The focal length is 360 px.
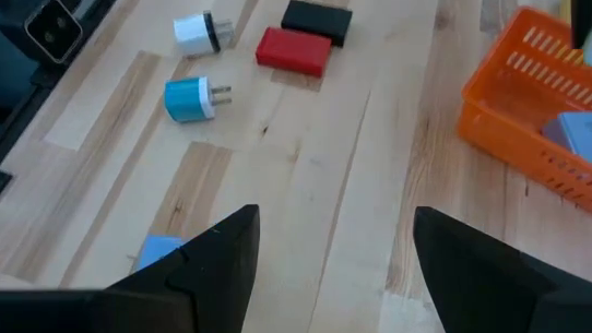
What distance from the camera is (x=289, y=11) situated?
335 millimetres

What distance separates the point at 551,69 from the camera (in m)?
0.29

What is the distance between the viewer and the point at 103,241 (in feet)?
0.87

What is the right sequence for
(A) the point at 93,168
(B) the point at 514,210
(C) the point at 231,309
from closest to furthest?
(C) the point at 231,309 → (B) the point at 514,210 → (A) the point at 93,168

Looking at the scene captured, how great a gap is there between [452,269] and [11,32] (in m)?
0.36

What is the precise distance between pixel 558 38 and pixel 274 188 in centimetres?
25.7

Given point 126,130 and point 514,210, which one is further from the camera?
point 126,130

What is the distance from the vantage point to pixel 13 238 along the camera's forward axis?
0.27m

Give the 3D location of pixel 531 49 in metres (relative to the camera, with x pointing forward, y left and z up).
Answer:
(0.294, -0.200, 0.099)

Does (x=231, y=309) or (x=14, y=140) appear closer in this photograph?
(x=231, y=309)

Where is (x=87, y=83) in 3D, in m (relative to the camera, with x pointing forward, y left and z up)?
(0.325, 0.189, 0.076)

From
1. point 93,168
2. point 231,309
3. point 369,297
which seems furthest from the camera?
point 93,168

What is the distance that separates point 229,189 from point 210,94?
7.9 centimetres

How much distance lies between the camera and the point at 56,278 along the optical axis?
0.839 feet

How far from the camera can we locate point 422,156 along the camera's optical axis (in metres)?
0.29

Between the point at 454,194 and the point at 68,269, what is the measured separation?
293 millimetres

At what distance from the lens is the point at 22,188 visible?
0.934ft

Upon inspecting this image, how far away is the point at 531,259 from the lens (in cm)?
7.0

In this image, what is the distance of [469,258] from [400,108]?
248 mm

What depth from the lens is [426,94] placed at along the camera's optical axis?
31.2 cm

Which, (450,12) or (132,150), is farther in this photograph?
(450,12)

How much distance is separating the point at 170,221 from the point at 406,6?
304mm

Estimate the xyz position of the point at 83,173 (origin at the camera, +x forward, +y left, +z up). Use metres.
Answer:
(0.289, 0.171, -0.005)
